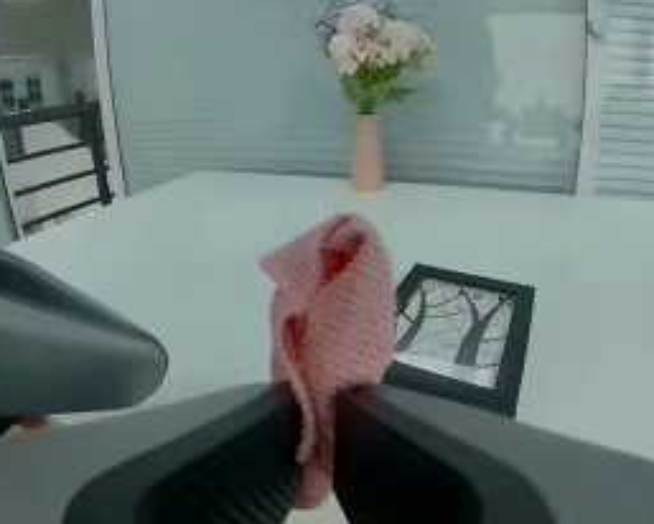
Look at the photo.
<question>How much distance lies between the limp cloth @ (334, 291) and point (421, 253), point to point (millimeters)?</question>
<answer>Approximately 329 millimeters.</answer>
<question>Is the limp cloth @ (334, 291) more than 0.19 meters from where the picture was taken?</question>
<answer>No.</answer>
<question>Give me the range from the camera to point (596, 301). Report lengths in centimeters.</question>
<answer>Approximately 31.2 centimeters.</answer>
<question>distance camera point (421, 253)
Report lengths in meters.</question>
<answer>Approximately 0.423 meters.</answer>
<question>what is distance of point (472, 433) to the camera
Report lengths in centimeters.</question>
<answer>Approximately 8.2 centimeters.</answer>
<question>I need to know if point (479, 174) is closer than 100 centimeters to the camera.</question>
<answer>Yes.</answer>
